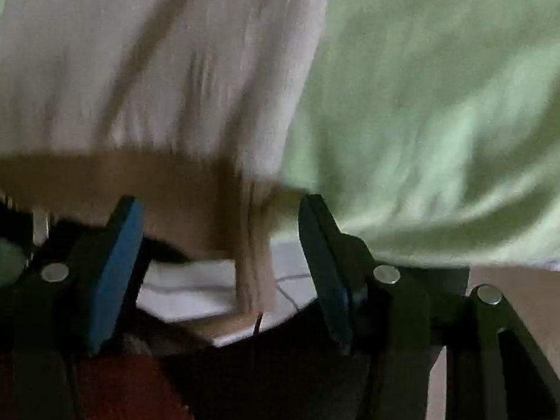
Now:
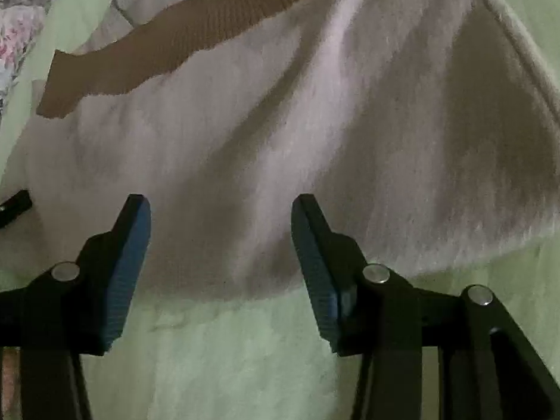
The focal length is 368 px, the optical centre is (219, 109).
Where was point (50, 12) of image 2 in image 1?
out of view
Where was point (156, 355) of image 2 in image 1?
out of view
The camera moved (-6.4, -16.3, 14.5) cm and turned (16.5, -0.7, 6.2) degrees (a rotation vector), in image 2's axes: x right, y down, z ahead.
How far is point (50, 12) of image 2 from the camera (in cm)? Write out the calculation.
Same point in image 1: out of view, so can't triangulate
Depth by eye ≈ 60.9 cm
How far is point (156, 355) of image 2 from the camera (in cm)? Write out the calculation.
Same point in image 1: out of view, so can't triangulate
Depth by eye ≈ 16.7 cm
